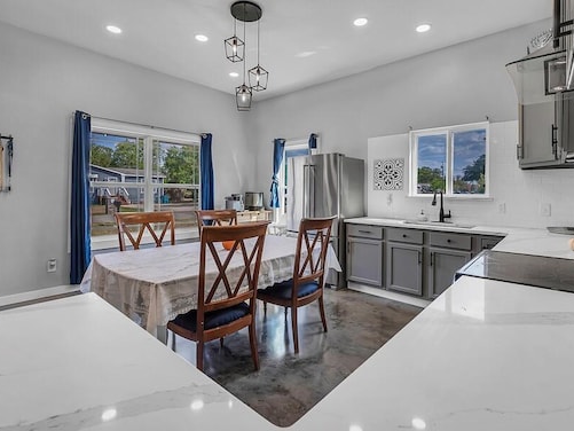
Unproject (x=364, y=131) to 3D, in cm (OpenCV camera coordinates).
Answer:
(112, -121, 465)

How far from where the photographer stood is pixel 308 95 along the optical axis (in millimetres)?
5294

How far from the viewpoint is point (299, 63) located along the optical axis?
4.40 meters

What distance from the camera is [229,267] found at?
2.10 m

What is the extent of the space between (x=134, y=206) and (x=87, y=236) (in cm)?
85

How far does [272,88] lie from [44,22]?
3000 millimetres

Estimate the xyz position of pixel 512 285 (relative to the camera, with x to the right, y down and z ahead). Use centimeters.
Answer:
(83, 26, 117)

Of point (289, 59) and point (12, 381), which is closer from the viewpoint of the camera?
point (12, 381)

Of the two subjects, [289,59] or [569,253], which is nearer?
[569,253]

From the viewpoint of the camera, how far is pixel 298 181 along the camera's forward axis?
465cm

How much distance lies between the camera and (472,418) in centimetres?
46

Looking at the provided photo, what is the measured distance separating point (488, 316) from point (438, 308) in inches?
5.0

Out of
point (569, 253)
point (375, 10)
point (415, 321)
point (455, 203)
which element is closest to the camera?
point (415, 321)

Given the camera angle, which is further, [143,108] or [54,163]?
[143,108]

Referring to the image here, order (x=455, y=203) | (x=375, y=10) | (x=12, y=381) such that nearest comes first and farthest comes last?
(x=12, y=381)
(x=375, y=10)
(x=455, y=203)

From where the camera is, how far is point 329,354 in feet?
8.29

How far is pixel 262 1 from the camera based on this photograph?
9.96 feet

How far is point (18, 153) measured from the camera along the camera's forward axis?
3.66m

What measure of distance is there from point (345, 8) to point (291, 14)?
53 cm

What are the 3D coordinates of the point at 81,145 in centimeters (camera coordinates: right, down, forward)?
(-249, -86, 400)

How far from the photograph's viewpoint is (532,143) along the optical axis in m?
2.77

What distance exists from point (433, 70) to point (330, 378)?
12.2 feet

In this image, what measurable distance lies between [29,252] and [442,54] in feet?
17.6
